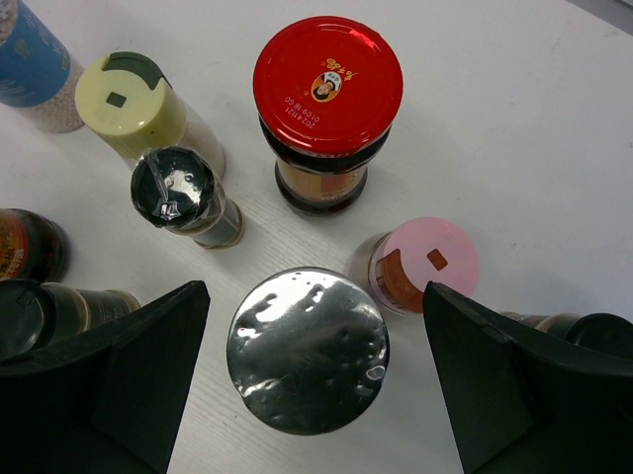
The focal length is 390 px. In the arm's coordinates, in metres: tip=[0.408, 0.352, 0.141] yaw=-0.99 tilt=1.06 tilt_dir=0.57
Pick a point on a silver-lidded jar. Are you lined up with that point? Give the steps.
Silver-lidded jar: pixel (308, 350)
Going straight down, the gripper lands at: (313, 289)
Error right in the picture ≈ -0.002 m
Error up in the picture ≈ -0.021 m
Picture right, in the arm's axes = (cos(yaw), sin(yaw)) = (cos(-0.99), sin(-0.99)) = (0.549, -0.836)
Picture up, in the arm's axes = (-sin(yaw), cos(yaw)) = (0.836, 0.549)
Move = error right × picture right + error up × picture up = -0.002 × (0.549, -0.836) + (-0.021) × (0.836, 0.549) = (-0.019, -0.010) m
New position = tip + move = (0.408, 0.352) + (-0.019, -0.010) = (0.389, 0.342) m
Distance to move = √((-0.019)² + (-0.010)²) = 0.021 m
Lined up (within 0.02 m)? 0.021 ≥ 0.02, so no
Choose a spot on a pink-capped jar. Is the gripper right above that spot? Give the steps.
Pink-capped jar: pixel (427, 259)
Going straight down, the gripper lands at: (313, 289)
Error right in the picture ≈ 0.054 m
Error up in the picture ≈ 0.016 m
Picture right, in the arm's axes = (cos(yaw), sin(yaw)) = (cos(-0.99), sin(-0.99)) = (0.549, -0.836)
Picture up, in the arm's axes = (-sin(yaw), cos(yaw)) = (0.836, 0.549)
Move = error right × picture right + error up × picture up = 0.054 × (0.549, -0.836) + 0.016 × (0.836, 0.549) = (0.043, -0.036) m
New position = tip + move = (0.408, 0.352) + (0.043, -0.036) = (0.451, 0.316) m
Distance to move = √(0.043² + (-0.036)²) = 0.056 m
Lined up (within 0.02 m)? 0.056 ≥ 0.02, so no
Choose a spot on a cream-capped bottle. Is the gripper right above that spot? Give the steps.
Cream-capped bottle: pixel (130, 96)
Going straight down, the gripper lands at: (313, 289)
Error right in the picture ≈ -0.092 m
Error up in the picture ≈ 0.099 m
Picture right, in the arm's axes = (cos(yaw), sin(yaw)) = (cos(-0.99), sin(-0.99)) = (0.549, -0.836)
Picture up, in the arm's axes = (-sin(yaw), cos(yaw)) = (0.836, 0.549)
Move = error right × picture right + error up × picture up = -0.092 × (0.549, -0.836) + 0.099 × (0.836, 0.549) = (0.032, 0.131) m
New position = tip + move = (0.408, 0.352) + (0.032, 0.131) = (0.440, 0.483) m
Distance to move = √(0.032² + 0.131²) = 0.135 m
Lined up (within 0.02 m)? 0.135 ≥ 0.02, so no
